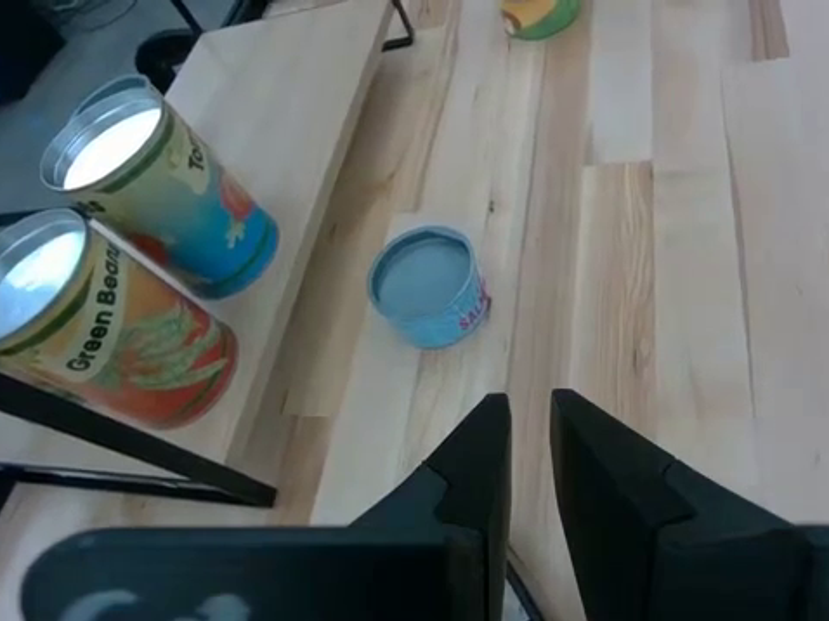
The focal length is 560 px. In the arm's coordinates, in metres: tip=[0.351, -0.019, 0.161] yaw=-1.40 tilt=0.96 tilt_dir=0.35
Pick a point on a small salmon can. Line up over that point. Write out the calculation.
Small salmon can: at (429, 288)
Where the gripper would land: (599, 571)
Gap right in the picture ≈ -0.077 m
Gap up in the picture ≈ 0.149 m
Picture right, in the arm's axes = (cos(yaw), sin(yaw)) = (cos(-1.40), sin(-1.40)) = (0.170, -0.985)
Picture up, in the arm's axes = (-sin(yaw), cos(yaw)) = (0.985, 0.170)
Move = gap right * picture right + gap up * picture up = -0.077 * (0.170, -0.985) + 0.149 * (0.985, 0.170) = (0.134, 0.101) m
Target = tip + move = (0.351, -0.019) + (0.134, 0.101) = (0.485, 0.082) m
Distance to move = sqrt(0.134^2 + 0.101^2) = 0.168 m
Already lined up (within 0.02 m)? 0.168 >= 0.02, so no
